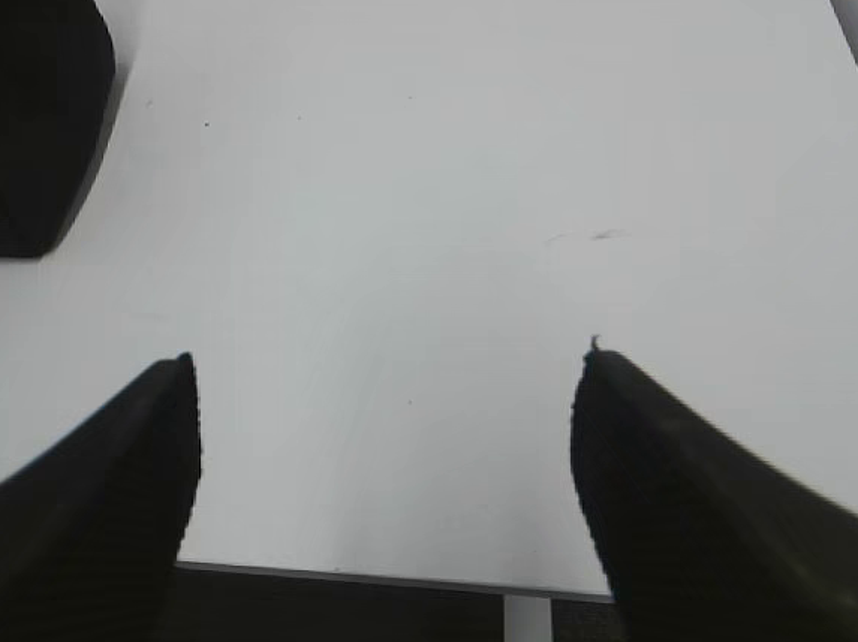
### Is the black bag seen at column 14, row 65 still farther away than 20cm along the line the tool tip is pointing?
yes

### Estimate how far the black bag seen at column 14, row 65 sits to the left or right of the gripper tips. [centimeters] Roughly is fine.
Lining my fingers up with the black bag seen at column 14, row 65 takes a sideways move of 16cm left.

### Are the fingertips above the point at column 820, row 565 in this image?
Yes.

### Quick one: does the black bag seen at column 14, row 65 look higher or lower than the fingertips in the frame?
In the frame, the black bag seen at column 14, row 65 appears higher than the fingertips.

